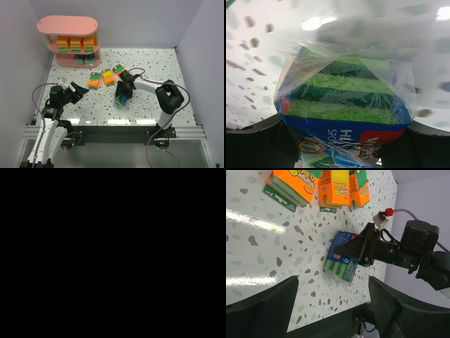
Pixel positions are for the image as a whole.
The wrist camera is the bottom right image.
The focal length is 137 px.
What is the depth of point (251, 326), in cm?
6.8
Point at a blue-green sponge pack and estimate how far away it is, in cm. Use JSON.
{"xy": [341, 259], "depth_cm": 36.8}
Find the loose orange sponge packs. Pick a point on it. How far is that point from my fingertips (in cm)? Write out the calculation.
Where the fingertips would meet: at (332, 277), depth ≈ 14.8 cm
Loose orange sponge packs: at (336, 187), depth ≈ 31.9 cm
Forward = object depth - fingertip depth = 31.9 - 14.8 = 17.1 cm
Right of the fingertips ≈ -0.1 cm
Down from the fingertips ≈ -18.3 cm
Straight-line distance = √(forward² + right² + down²) = √(17.1² + (-0.1)² + (-18.3)²) = 25.0 cm
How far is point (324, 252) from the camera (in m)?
0.380
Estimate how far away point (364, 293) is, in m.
0.626
